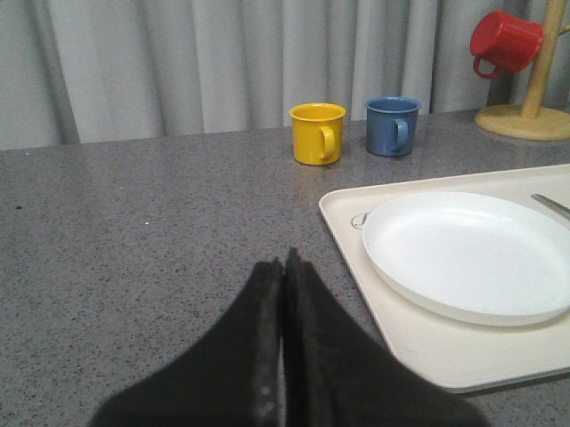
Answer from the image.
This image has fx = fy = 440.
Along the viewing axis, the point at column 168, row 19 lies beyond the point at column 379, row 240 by 251 millimeters.
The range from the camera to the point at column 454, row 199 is 467 millimeters.
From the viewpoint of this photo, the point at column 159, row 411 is 56 millimeters away.
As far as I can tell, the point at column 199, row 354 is 73 millimeters from the camera.
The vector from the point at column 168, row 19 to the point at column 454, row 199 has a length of 496 millimeters.
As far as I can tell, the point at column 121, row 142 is 718 millimeters from the camera.
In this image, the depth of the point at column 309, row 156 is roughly 603 millimeters.
